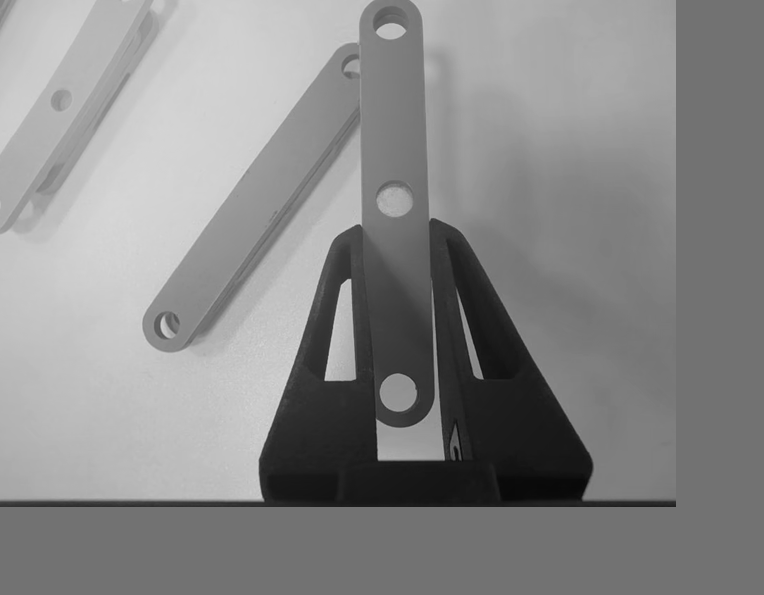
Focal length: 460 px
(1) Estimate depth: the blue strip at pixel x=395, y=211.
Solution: 12.6 cm
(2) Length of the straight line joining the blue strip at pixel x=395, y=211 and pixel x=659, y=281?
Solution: 9.2 cm
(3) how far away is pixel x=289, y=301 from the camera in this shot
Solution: 16.5 cm
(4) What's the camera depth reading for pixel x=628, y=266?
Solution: 14.5 cm
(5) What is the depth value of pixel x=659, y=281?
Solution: 14.3 cm
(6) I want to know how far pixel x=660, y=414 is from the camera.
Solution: 13.7 cm
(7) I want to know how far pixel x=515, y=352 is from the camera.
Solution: 8.6 cm
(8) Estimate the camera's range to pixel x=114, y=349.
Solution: 17.6 cm
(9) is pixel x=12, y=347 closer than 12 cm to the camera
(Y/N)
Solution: N
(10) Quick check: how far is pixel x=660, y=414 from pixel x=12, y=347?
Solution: 23.4 cm
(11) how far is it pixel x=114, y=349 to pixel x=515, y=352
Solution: 14.9 cm
